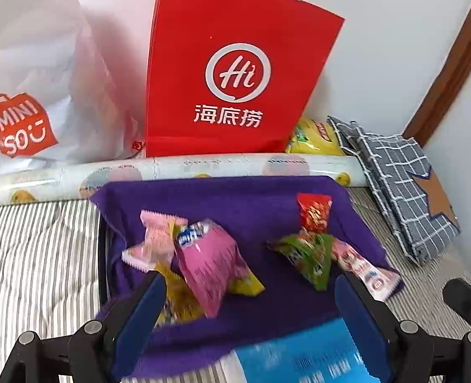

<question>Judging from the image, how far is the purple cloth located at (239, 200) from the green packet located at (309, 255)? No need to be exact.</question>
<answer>Roughly 13 cm</answer>
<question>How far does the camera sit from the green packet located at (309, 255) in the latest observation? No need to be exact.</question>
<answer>Roughly 26 cm</answer>
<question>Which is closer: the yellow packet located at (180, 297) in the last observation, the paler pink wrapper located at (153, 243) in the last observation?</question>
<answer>The yellow packet</answer>
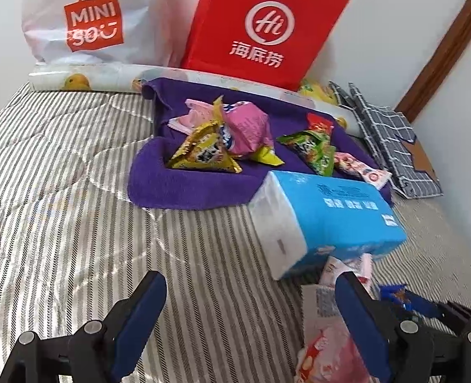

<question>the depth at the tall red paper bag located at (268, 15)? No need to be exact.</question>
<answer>Roughly 36 cm</answer>
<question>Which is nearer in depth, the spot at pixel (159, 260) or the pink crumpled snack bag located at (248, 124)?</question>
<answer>The spot at pixel (159, 260)</answer>
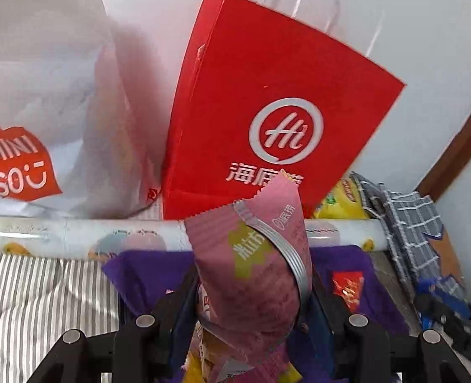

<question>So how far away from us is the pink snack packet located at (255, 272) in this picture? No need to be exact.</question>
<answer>Roughly 8 cm</answer>
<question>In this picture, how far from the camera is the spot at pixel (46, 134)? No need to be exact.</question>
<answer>Roughly 16 cm</answer>
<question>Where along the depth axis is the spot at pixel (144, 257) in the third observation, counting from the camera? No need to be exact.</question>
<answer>Roughly 23 cm</answer>
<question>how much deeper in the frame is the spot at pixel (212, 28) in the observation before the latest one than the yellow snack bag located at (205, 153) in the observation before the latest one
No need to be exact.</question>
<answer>Roughly 12 cm</answer>
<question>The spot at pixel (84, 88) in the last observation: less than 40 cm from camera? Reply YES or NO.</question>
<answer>YES</answer>
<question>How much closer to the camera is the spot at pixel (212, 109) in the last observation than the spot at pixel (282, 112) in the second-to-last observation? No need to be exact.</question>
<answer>19 cm</answer>
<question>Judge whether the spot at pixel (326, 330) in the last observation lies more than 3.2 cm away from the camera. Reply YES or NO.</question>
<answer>YES</answer>
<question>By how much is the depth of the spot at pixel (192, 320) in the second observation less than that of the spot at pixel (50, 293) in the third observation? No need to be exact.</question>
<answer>3 cm</answer>
